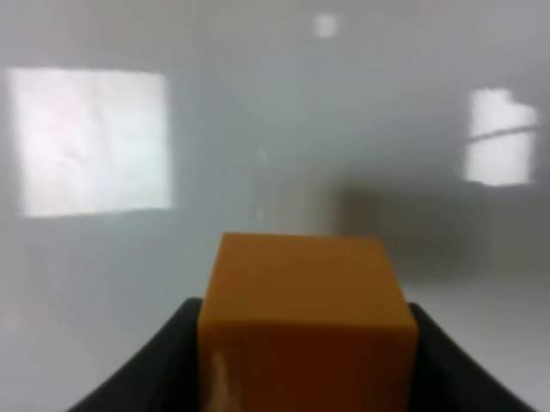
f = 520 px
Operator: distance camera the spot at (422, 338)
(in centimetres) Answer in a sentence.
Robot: The spot at (422, 338) lies at roughly 10.2 centimetres from the camera.
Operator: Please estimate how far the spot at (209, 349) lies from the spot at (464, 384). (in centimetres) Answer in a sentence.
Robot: The actual distance between the spot at (209, 349) and the spot at (464, 384) is close to 4.6 centimetres.
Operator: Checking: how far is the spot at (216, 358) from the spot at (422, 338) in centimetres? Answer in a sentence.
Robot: distance from the spot at (216, 358) to the spot at (422, 338) is roughly 4.0 centimetres
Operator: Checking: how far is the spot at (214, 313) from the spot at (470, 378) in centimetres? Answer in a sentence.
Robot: distance from the spot at (214, 313) to the spot at (470, 378) is roughly 4.8 centimetres
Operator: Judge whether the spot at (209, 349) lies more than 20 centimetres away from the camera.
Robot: no
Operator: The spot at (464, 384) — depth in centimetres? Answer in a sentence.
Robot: From where the picture was taken, the spot at (464, 384) is about 8.7 centimetres away.
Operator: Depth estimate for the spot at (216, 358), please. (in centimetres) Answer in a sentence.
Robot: The estimated depth of the spot at (216, 358) from the camera is 10.1 centimetres.
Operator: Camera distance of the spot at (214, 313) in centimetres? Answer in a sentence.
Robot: As far as I can tell, the spot at (214, 313) is 10.3 centimetres from the camera.
